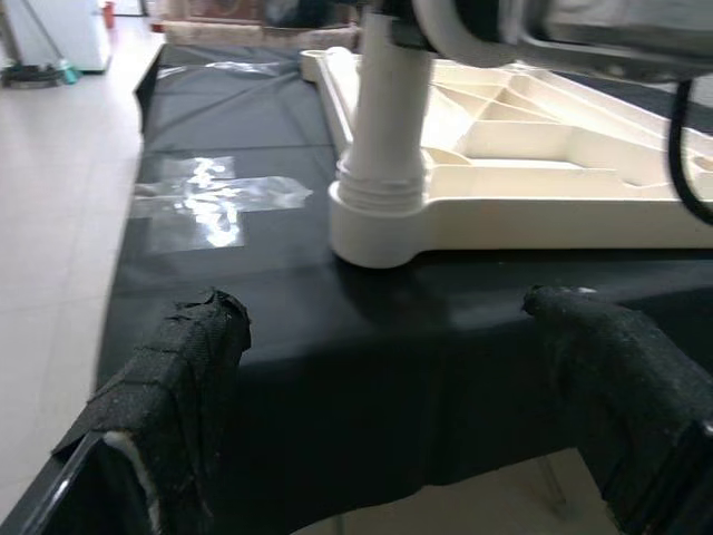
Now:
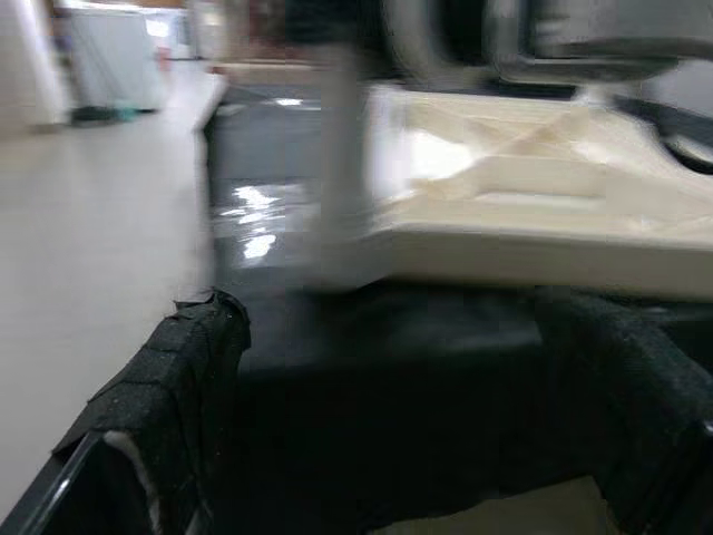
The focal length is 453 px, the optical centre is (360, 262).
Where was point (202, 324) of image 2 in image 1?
on the gripper
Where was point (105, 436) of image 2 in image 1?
on the gripper
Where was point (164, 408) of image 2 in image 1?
on the gripper
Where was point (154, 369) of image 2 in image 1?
on the gripper
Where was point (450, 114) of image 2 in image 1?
hidden
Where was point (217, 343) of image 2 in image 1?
on the gripper
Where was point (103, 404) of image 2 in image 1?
on the gripper
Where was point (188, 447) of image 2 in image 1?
on the gripper
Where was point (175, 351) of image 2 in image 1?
on the gripper
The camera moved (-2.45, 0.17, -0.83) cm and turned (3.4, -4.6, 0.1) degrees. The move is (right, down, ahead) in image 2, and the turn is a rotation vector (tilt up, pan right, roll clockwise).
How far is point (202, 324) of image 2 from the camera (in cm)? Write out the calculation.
In image 1: it moves with the camera, so can't triangulate
Depth ≈ 8.1 cm
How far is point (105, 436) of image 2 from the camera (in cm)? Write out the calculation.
In image 1: it moves with the camera, so can't triangulate
Depth ≈ 5.7 cm
